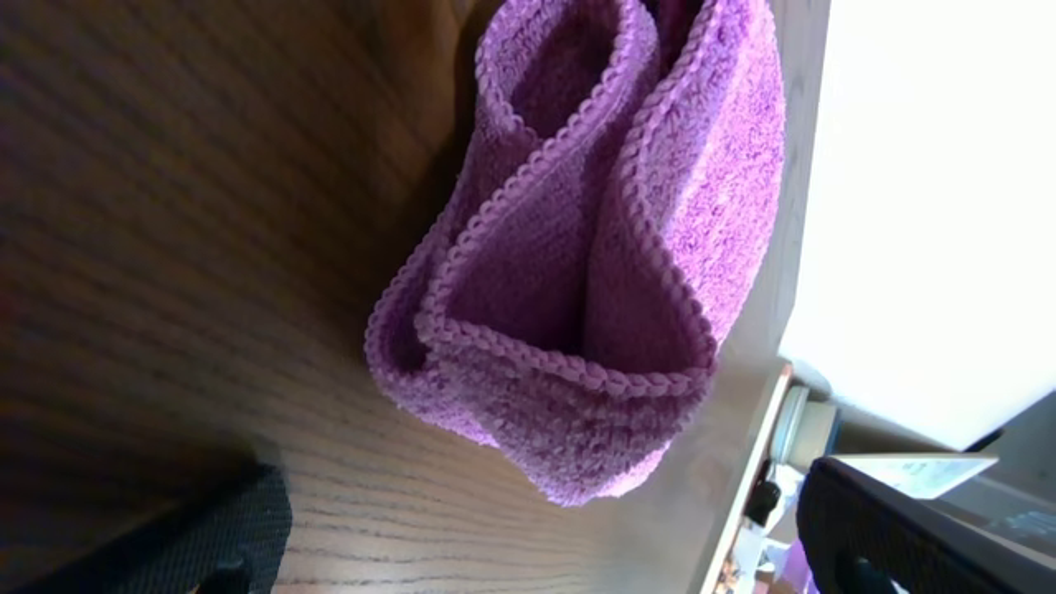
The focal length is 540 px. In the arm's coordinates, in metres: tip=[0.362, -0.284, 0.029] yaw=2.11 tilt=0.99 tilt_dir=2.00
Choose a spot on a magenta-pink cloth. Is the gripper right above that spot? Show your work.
Magenta-pink cloth: at (563, 299)
Where the gripper would land: (428, 433)
Offset right in the picture ≈ 0.019 m
Offset up in the picture ≈ 0.027 m
Picture right, in the arm's axes = (cos(yaw), sin(yaw)) = (cos(2.11), sin(2.11)) = (-0.513, 0.858)
Picture up, in the arm's axes = (-sin(yaw), cos(yaw)) = (-0.858, -0.513)
Move = offset right × picture right + offset up × picture up = 0.019 × (-0.513, 0.858) + 0.027 × (-0.858, -0.513) = (-0.033, 0.002) m
Target = tip + move = (0.362, -0.284) + (-0.033, 0.002) = (0.329, -0.282) m
Distance to move = √((-0.033)² + 0.002²) = 0.033 m
Lined up (within 0.02 m)? 0.033 ≥ 0.02, so no
